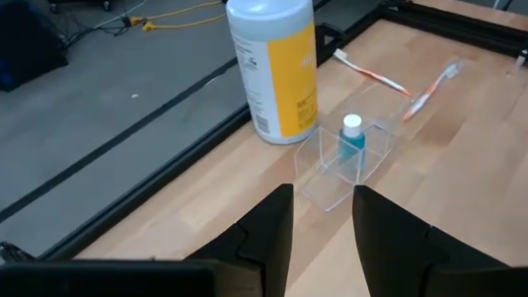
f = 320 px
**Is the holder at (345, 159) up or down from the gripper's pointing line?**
down

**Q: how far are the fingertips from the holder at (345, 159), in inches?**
13in

